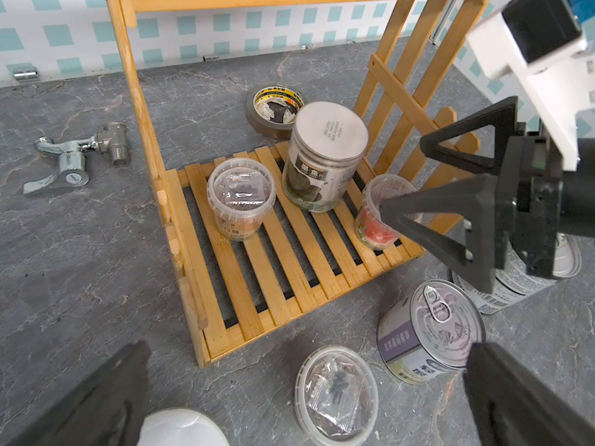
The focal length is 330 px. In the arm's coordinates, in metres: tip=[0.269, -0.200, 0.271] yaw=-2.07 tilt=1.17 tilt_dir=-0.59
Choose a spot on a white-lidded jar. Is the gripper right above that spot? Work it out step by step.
White-lidded jar: at (330, 132)
Spot straight below the gripper: (247, 434)
Gap right in the image ~ 0.057 m
Gap up in the image ~ 0.243 m
Image right, in the arm's axes = (cos(yaw), sin(yaw)) = (cos(-2.07), sin(-2.07)) = (-0.479, -0.878)
Image up, in the arm's axes = (-sin(yaw), cos(yaw)) = (0.878, -0.479)
Move = gap right * image right + gap up * image up = 0.057 * (-0.479, -0.878) + 0.243 * (0.878, -0.479) = (0.186, -0.166) m
New position = tip + move = (0.269, -0.200) + (0.186, -0.166) = (0.455, -0.366) m
Length of the move = sqrt(0.186**2 + (-0.166)**2) = 0.249 m
Lined up (within 0.02 m)? 0.249 >= 0.02, so no
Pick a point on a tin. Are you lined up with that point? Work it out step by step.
Tin: at (429, 331)
Spot straight below the gripper: (247, 434)
Gap right in the image ~ 0.150 m
Gap up in the image ~ 0.067 m
Image right, in the arm's axes = (cos(yaw), sin(yaw)) = (cos(-2.07), sin(-2.07)) = (-0.479, -0.878)
Image up, in the arm's axes = (-sin(yaw), cos(yaw)) = (0.878, -0.479)
Move = gap right * image right + gap up * image up = 0.150 * (-0.479, -0.878) + 0.067 * (0.878, -0.479) = (-0.013, -0.164) m
New position = tip + move = (0.269, -0.200) + (-0.013, -0.164) = (0.256, -0.364) m
Length of the move = sqrt((-0.013)**2 + (-0.164)**2) = 0.165 m
Lined up (within 0.02 m)? 0.165 >= 0.02, so no
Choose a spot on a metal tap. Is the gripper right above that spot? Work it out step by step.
Metal tap: at (70, 175)
Spot straight below the gripper: (247, 434)
Gap right in the image ~ -0.223 m
Gap up in the image ~ 0.219 m
Image right, in the arm's axes = (cos(yaw), sin(yaw)) = (cos(-2.07), sin(-2.07)) = (-0.479, -0.878)
Image up, in the arm's axes = (-sin(yaw), cos(yaw)) = (0.878, -0.479)
Move = gap right * image right + gap up * image up = -0.223 * (-0.479, -0.878) + 0.219 * (0.878, -0.479) = (0.299, 0.091) m
New position = tip + move = (0.269, -0.200) + (0.299, 0.091) = (0.568, -0.109) m
Length of the move = sqrt(0.299**2 + 0.091**2) = 0.313 m
Lined up (within 0.02 m)? 0.313 >= 0.02, so no
